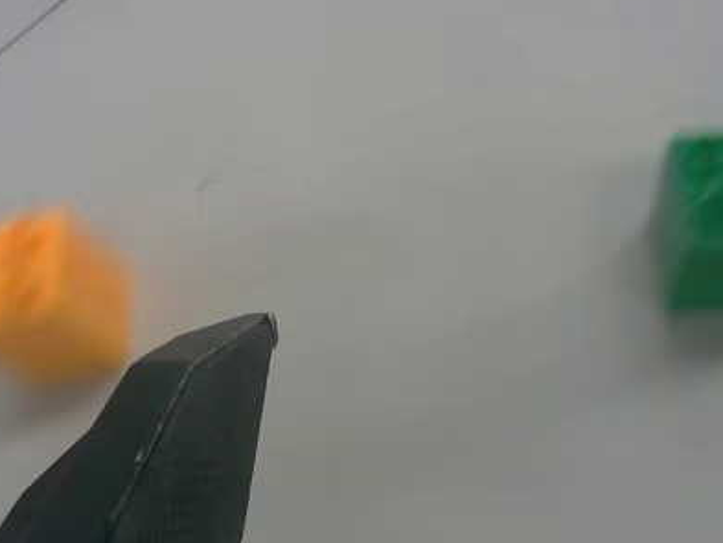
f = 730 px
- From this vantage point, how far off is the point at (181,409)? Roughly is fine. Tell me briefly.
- It's about 7 centimetres away.
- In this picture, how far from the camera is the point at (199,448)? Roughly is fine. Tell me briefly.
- About 7 centimetres from the camera.
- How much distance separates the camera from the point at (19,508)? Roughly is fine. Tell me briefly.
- 6 centimetres or so.
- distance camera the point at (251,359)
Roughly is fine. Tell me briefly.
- The depth is 9 centimetres.
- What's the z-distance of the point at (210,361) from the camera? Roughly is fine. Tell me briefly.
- Close to 8 centimetres.
